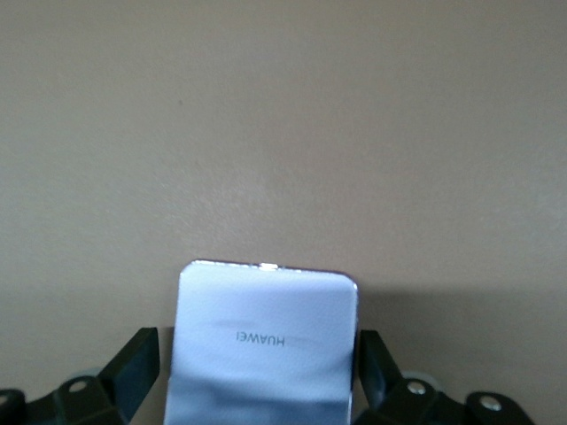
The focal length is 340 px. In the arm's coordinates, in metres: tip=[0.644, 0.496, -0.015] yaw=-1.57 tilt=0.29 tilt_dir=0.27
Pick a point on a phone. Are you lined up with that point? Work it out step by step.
Phone: at (264, 334)
Where the gripper would land: (263, 338)
Gap right in the picture: about 0.004 m
Gap up in the picture: about 0.006 m
Picture right, in the arm's axes = (cos(yaw), sin(yaw)) = (cos(-1.57), sin(-1.57)) = (0.001, -1.000)
Picture up, in the arm's axes = (-sin(yaw), cos(yaw)) = (1.000, 0.001)
Move = gap right * picture right + gap up * picture up = 0.004 * (0.001, -1.000) + 0.006 * (1.000, 0.001) = (0.006, -0.004) m
Target = tip + move = (0.644, 0.496) + (0.006, -0.004) = (0.650, 0.492) m
Distance to move = sqrt(0.006^2 + (-0.004)^2) = 0.007 m
Lined up (within 0.02 m)? 0.007 < 0.02, so yes
